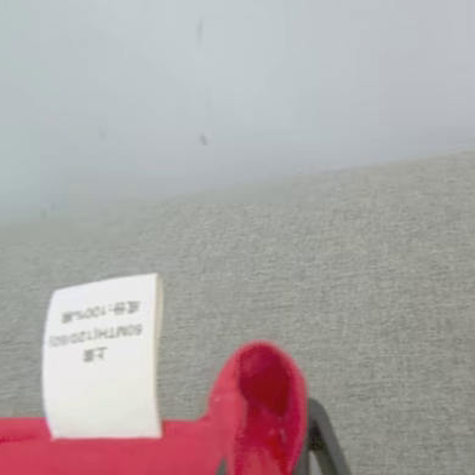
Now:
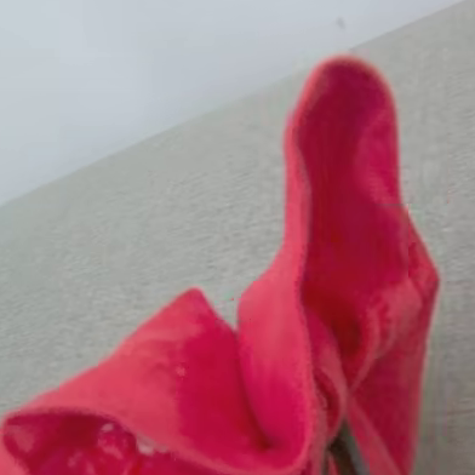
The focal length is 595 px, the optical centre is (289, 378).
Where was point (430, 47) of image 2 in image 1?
[255, 233]
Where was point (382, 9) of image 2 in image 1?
[246, 136]
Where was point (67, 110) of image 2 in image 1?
out of view
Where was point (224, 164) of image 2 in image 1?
out of view
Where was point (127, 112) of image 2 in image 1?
out of view
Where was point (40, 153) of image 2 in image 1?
out of view
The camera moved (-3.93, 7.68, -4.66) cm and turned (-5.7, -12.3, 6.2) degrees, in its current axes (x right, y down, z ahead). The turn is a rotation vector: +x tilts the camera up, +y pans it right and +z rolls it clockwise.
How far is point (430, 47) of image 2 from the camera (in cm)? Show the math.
In image 1: (255, 233)
Lens distortion: small
Without the rotation = (255, 233) rotated by (5.7, 12.3, -6.2) degrees = (365, 165)
Parallax in y = 165 - 47 = 118 px
Pixels from centre = 165 - 378 = -213 px
Depth = (focal length · move down - pixels from centre · move ahead) / parallax = (595 · 7.68 - (-213) · (-4.66)) / 118 = (4569.6 - 992.58) / 118 = 3577.02 / 118 = 30.3 cm
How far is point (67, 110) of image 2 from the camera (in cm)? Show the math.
In image 1: out of view, so can't triangulate
Depth ≈ 67.4 cm
